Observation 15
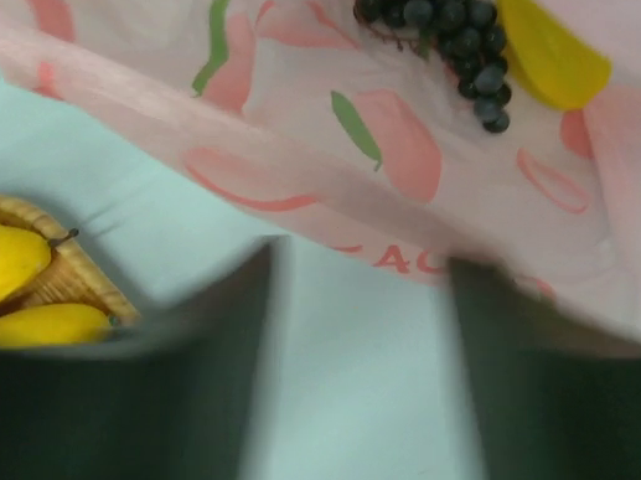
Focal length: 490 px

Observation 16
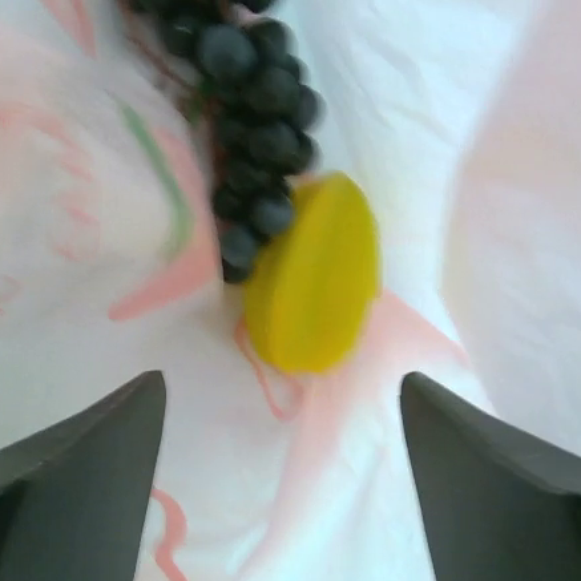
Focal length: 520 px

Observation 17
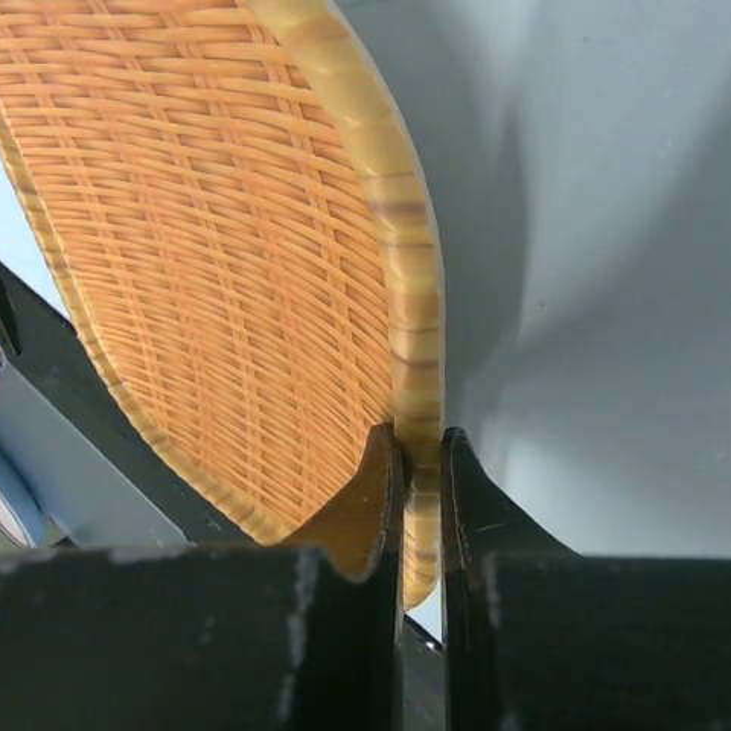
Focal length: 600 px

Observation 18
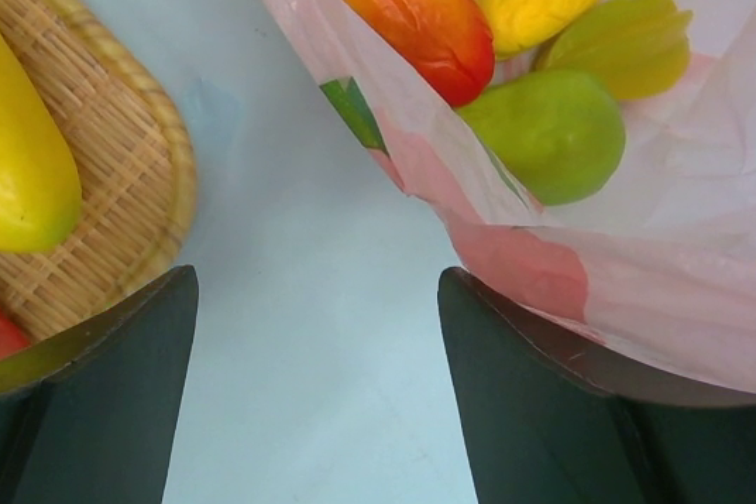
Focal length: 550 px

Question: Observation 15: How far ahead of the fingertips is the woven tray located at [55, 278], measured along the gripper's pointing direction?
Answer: 6 centimetres

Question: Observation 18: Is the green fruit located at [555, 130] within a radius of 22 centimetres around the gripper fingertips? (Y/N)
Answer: Y

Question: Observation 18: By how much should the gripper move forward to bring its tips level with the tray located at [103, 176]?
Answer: 7 centimetres

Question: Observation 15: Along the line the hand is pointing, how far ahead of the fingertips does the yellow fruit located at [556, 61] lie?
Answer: 18 centimetres

